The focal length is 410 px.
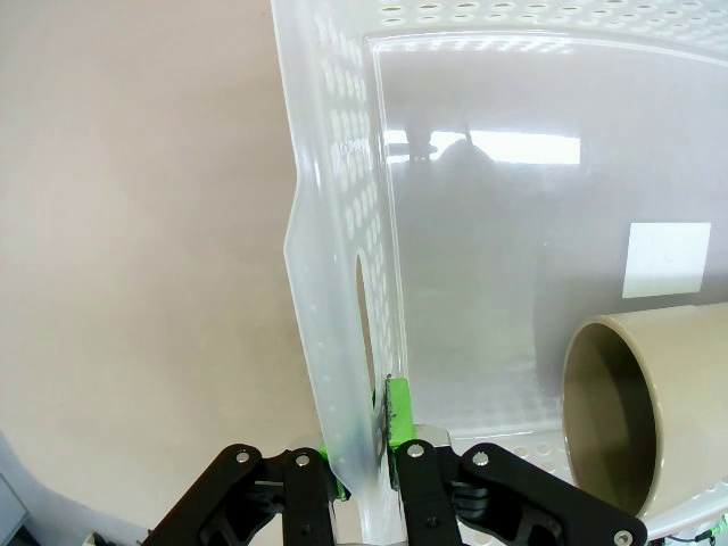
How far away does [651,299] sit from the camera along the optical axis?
16.4 centimetres

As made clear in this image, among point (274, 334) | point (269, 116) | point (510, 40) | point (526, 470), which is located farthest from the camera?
point (274, 334)

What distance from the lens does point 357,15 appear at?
122 mm

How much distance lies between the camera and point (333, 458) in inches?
4.05

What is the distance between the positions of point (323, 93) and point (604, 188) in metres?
0.123

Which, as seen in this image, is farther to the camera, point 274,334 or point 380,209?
point 274,334

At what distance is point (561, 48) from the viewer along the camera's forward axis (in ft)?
0.414

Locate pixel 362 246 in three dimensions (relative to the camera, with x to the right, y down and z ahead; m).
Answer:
(0.000, -0.009, 0.117)

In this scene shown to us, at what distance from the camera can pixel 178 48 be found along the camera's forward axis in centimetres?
14.3

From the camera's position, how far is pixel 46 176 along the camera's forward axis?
173 millimetres

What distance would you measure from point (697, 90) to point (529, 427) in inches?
7.27

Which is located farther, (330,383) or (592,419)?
(592,419)

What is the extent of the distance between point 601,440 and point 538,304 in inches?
2.77

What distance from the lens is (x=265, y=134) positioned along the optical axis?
6.12 inches

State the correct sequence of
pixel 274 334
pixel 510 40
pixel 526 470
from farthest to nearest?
pixel 274 334, pixel 510 40, pixel 526 470

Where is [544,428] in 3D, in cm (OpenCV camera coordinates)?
(9.5, 7.8, 19.2)

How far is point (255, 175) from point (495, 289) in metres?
0.112

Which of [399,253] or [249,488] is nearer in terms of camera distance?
[249,488]

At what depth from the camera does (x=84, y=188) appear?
173mm

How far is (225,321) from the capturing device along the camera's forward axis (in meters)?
0.192

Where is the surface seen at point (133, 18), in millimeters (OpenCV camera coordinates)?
(-103, -117, 138)

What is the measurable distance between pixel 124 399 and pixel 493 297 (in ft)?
0.747
